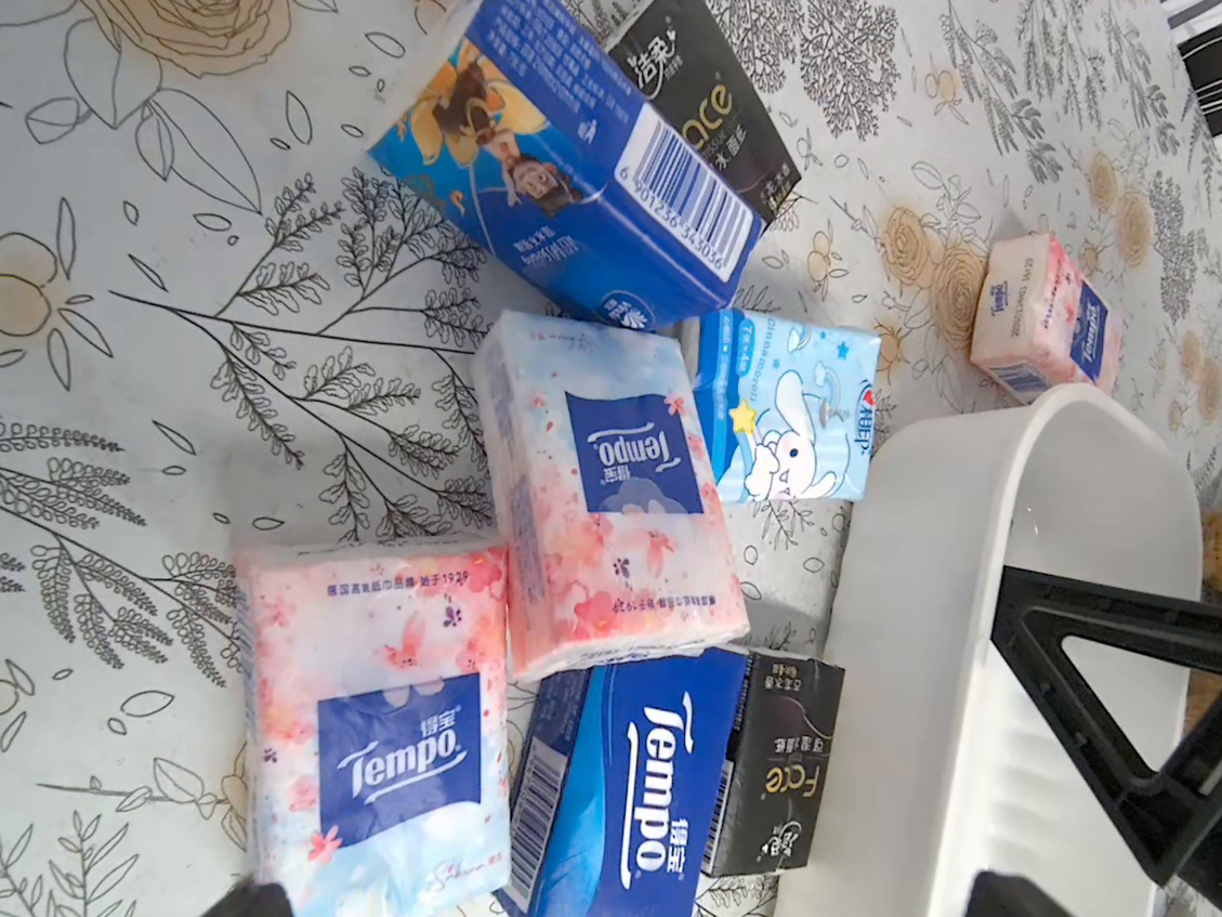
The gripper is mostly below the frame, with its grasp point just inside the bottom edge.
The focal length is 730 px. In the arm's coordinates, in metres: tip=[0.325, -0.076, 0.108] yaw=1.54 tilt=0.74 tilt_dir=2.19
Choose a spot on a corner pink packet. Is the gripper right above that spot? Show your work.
Corner pink packet: at (377, 630)
Going straight down, the gripper lands at: (422, 747)
Offset right in the picture ≈ -0.009 m
Offset up in the picture ≈ 0.024 m
Picture right, in the arm's axes = (cos(yaw), sin(yaw)) = (cos(1.54), sin(1.54)) = (0.031, 1.000)
Picture up, in the arm's axes = (-sin(yaw), cos(yaw)) = (-1.000, 0.031)
Move = offset right × picture right + offset up × picture up = -0.009 × (0.031, 1.000) + 0.024 × (-1.000, 0.031) = (-0.024, -0.008) m
New position = tip + move = (0.325, -0.076) + (-0.024, -0.008) = (0.301, -0.084) m
Length of the move = √((-0.024)² + (-0.008)²) = 0.025 m
Lined up (within 0.02 m)? 0.025 ≥ 0.02, so no
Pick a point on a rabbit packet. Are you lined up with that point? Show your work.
Rabbit packet: at (788, 395)
Going straight down, the gripper lands at: (422, 747)
Offset right in the picture ≈ 0.109 m
Offset up in the picture ≈ 0.072 m
Picture right, in the arm's axes = (cos(yaw), sin(yaw)) = (cos(1.54), sin(1.54)) = (0.031, 1.000)
Picture up, in the arm's axes = (-sin(yaw), cos(yaw)) = (-1.000, 0.031)
Move = offset right × picture right + offset up × picture up = 0.109 × (0.031, 1.000) + 0.072 × (-1.000, 0.031) = (-0.069, 0.111) m
New position = tip + move = (0.325, -0.076) + (-0.069, 0.111) = (0.256, 0.035) m
Length of the move = √((-0.069)² + 0.111²) = 0.131 m
Lined up (within 0.02 m)? 0.131 ≥ 0.02, so no
